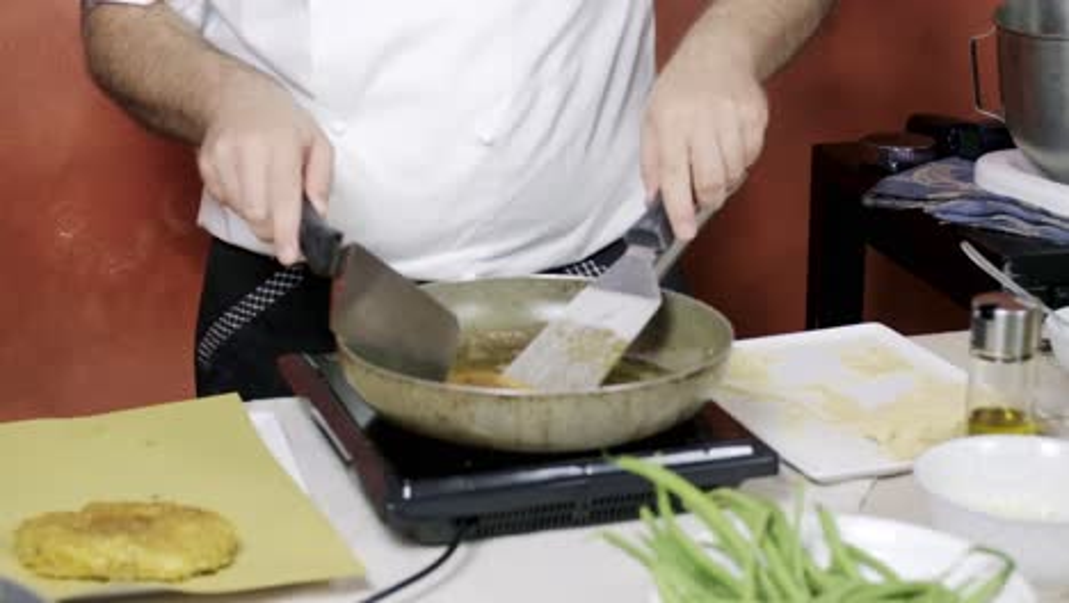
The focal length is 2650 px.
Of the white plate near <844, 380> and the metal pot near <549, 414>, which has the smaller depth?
The metal pot

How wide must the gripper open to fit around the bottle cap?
0.05 m

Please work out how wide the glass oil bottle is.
0.05 m

